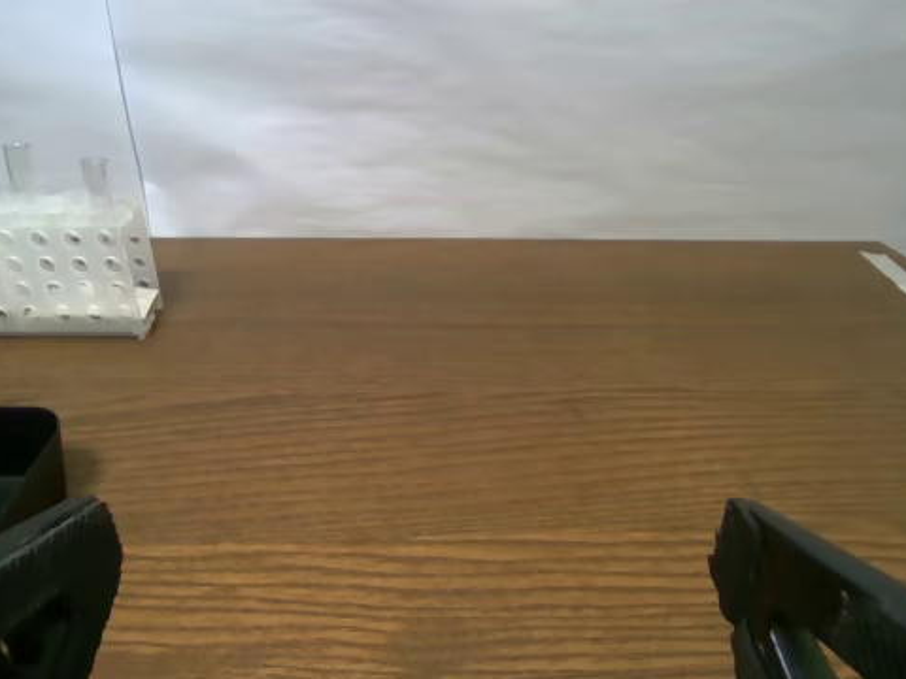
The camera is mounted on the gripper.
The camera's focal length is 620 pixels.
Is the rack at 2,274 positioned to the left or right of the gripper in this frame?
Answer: left
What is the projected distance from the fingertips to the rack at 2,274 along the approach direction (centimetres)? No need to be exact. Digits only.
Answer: 30
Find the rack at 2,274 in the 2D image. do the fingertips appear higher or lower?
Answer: lower
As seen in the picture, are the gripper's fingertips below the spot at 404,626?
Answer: no
